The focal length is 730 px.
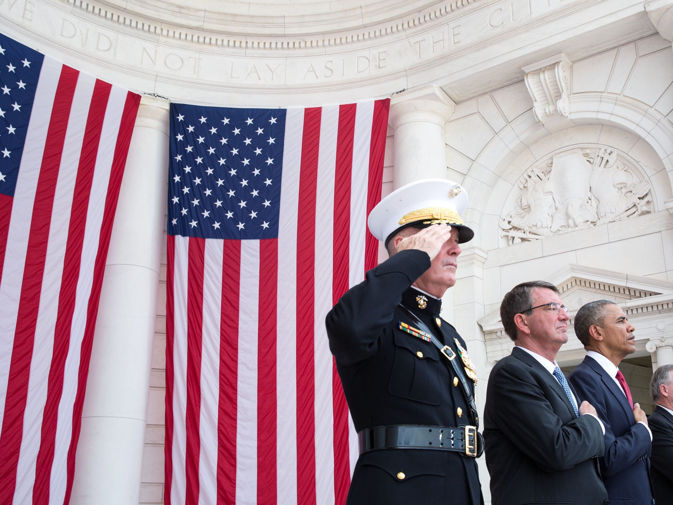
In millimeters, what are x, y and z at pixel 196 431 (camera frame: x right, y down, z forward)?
(-1549, 1999, 8281)

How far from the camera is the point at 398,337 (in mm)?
2368

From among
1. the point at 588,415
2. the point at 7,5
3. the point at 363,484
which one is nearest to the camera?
the point at 363,484

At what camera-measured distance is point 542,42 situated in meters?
8.30

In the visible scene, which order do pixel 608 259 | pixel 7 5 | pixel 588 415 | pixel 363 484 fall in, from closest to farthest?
pixel 363 484 < pixel 588 415 < pixel 608 259 < pixel 7 5

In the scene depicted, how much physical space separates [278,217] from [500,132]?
117 inches

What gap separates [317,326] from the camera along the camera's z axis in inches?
337

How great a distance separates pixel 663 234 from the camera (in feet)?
24.1

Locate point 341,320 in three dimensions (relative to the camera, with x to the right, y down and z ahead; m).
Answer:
(0.02, 0.20, 2.17)

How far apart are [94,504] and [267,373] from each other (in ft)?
7.38

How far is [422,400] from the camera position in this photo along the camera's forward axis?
2.33 m

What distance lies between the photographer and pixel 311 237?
8.94 m

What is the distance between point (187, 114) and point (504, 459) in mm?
7664

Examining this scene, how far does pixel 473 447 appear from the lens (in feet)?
7.81

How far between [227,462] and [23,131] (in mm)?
4331

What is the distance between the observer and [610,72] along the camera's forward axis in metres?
8.12

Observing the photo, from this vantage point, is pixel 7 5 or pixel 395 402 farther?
pixel 7 5

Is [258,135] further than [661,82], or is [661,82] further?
[258,135]

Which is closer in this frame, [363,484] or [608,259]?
[363,484]

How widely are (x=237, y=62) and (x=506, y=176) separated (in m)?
4.16

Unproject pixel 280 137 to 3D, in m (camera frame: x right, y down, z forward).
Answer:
(-0.72, -1.49, 9.47)

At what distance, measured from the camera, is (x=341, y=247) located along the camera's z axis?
8.77m

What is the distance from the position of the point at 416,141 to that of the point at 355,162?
0.81 m
